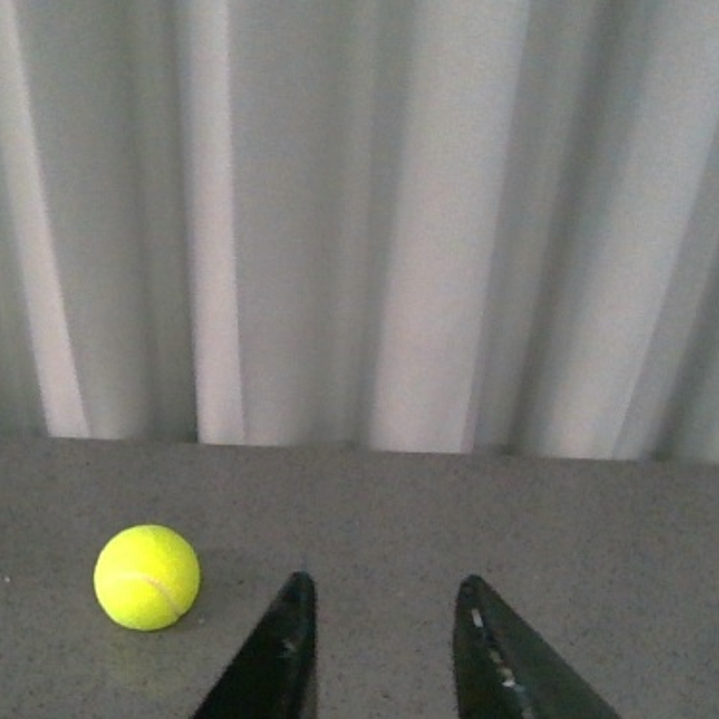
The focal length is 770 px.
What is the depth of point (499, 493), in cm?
65.6
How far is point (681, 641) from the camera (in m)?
0.52
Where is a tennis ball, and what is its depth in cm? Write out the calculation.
Location: (146, 572)
Edge pixels: (94, 578), (200, 578)
Size in the image = 200 - 94 = 106 px
True size: about 6.6 cm
Distance from the camera = focal length * true size / size in the image = 770 * 6.6 / 106 = 47.9 cm
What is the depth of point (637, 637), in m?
0.52
